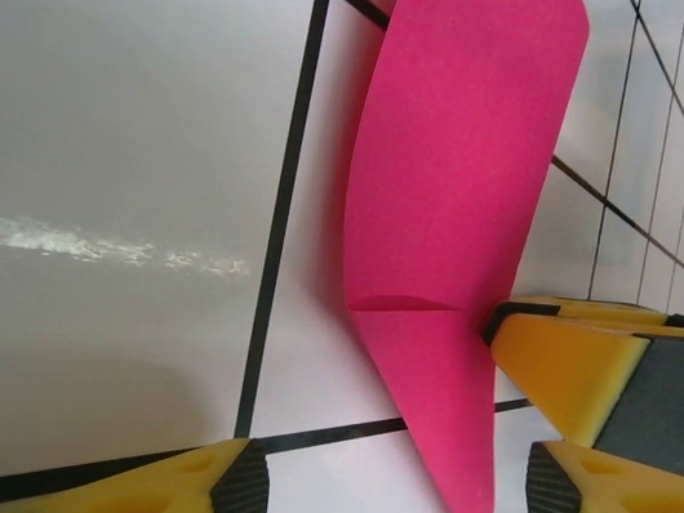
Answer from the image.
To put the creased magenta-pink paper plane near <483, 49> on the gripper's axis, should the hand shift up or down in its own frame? Move up.
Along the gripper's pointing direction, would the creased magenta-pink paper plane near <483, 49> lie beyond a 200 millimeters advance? No
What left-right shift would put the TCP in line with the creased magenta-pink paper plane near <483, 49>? My estimate is 2.4 centimeters right.
